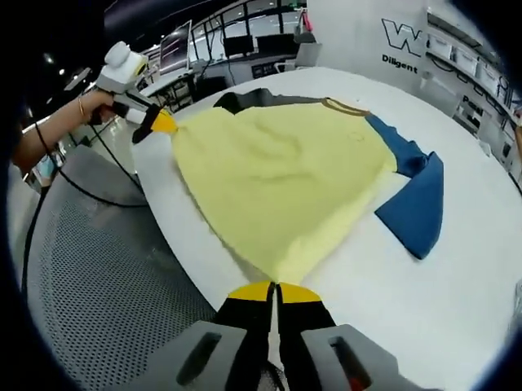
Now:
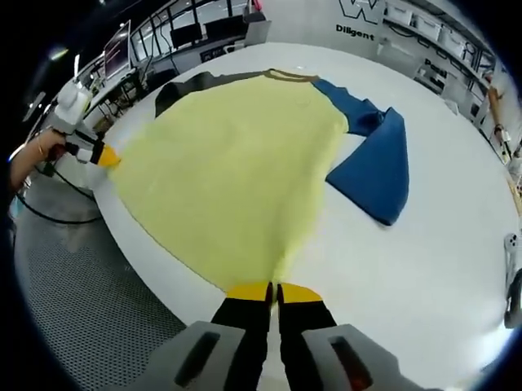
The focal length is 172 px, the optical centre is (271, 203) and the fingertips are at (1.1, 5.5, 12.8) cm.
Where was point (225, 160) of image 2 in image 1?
[283, 172]
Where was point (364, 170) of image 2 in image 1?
[406, 209]
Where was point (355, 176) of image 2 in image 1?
[398, 213]
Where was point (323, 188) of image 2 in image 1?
[369, 216]
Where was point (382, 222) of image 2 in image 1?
[415, 256]
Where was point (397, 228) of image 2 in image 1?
[427, 263]
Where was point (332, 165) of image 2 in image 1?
[379, 199]
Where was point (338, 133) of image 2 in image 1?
[387, 171]
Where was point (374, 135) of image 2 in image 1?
[418, 178]
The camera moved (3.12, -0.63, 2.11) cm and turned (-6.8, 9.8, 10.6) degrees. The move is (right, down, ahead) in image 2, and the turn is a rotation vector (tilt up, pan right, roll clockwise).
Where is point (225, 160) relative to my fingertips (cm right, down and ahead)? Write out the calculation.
Same point in image 1: (283, 172)
Lens distortion: too large to triangulate
Depth by eye ≈ 19.6 cm
Right of the camera ≈ -5.4 cm
Down from the camera ≈ -5.2 cm
Offset = (right, down, depth) − fingertips = (-5.4, -5.2, 19.6) − (1.1, 5.5, 12.8) = (-6.5, -10.7, 6.8) cm
Is that point where the fingertips would close? no
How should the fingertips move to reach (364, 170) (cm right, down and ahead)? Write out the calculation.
Same point in image 1: (406, 209)
Lens distortion: too large to triangulate
Depth by eye ≈ 17.9 cm
Right of the camera ≈ 10.9 cm
Down from the camera ≈ -3.9 cm
Offset = (right, down, depth) − fingertips = (10.9, -3.9, 17.9) − (1.1, 5.5, 12.8) = (9.8, -9.4, 5.1) cm
Is that point where the fingertips would close? no
